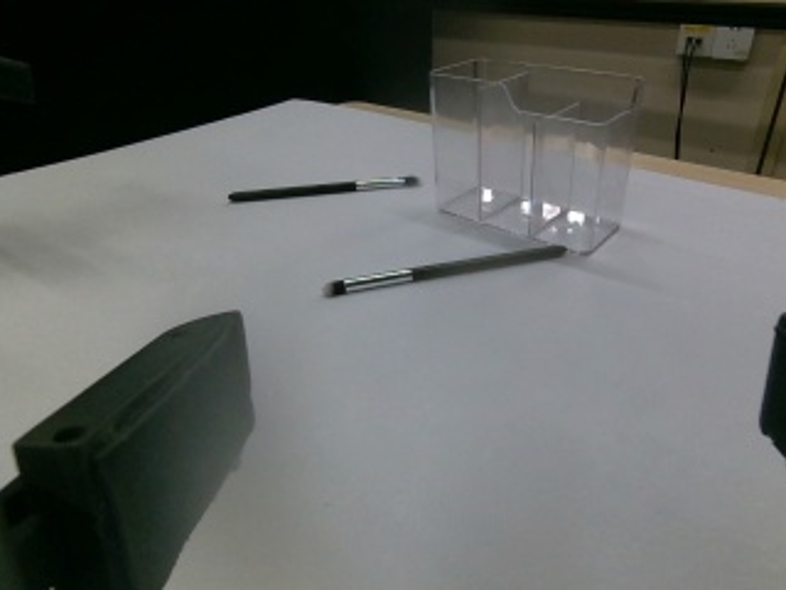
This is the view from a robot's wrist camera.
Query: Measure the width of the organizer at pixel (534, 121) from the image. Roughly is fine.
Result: About 13 centimetres, judging by the image.
